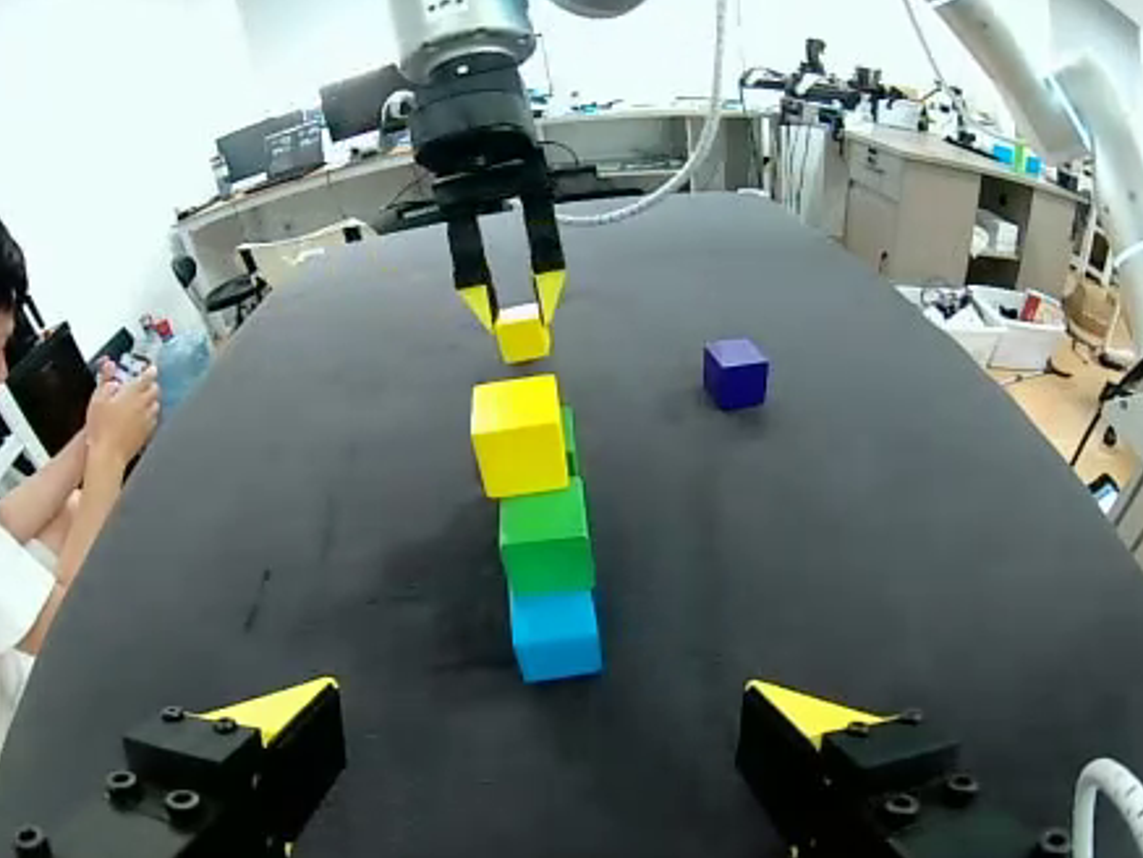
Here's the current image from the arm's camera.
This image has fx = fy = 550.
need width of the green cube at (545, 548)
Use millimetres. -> Roughly 30 mm.
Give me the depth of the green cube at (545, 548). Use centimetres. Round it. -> Roughly 18 cm.
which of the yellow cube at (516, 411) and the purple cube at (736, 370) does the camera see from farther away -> That's the purple cube.
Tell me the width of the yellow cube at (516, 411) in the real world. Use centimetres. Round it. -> 3 cm or so.
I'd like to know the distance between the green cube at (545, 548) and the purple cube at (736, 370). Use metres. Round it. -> Around 0.18 m, point to point.
